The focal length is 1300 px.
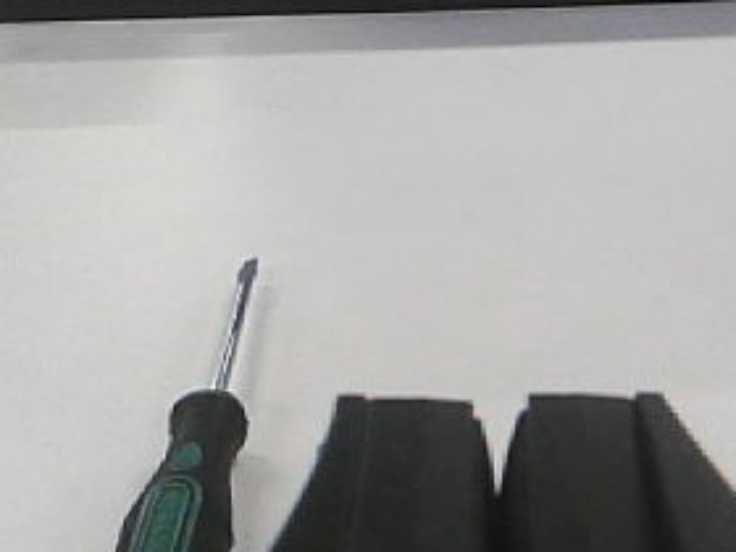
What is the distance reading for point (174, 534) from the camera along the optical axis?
0.37 m

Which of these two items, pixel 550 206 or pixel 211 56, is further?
pixel 211 56

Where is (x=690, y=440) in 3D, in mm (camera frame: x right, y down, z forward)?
(26, 13, 107)

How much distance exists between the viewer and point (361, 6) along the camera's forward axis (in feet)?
2.60

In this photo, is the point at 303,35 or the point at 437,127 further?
the point at 303,35

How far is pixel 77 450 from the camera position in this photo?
45.9 cm

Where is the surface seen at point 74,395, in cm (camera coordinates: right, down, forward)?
(-10.3, 4.2, 48.7)

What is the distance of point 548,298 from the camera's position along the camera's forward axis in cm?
51.2

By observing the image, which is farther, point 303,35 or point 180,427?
point 303,35

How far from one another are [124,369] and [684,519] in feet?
1.37

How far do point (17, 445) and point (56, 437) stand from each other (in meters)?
0.01

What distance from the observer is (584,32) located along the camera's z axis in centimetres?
73.7

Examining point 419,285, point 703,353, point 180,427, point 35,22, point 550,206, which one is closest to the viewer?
point 180,427

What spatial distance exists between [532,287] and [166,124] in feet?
0.81

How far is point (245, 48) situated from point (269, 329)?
0.29 meters

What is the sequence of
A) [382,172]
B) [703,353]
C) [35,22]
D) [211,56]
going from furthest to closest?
1. [35,22]
2. [211,56]
3. [382,172]
4. [703,353]

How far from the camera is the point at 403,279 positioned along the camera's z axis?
532mm

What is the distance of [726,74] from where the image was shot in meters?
0.67

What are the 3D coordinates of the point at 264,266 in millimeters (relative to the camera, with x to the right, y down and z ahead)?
(-42, -4, 550)

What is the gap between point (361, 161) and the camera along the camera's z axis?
2.056 ft

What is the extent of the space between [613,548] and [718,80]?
61.1 centimetres

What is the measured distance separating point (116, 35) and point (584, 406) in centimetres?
71.5

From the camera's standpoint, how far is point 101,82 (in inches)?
28.74
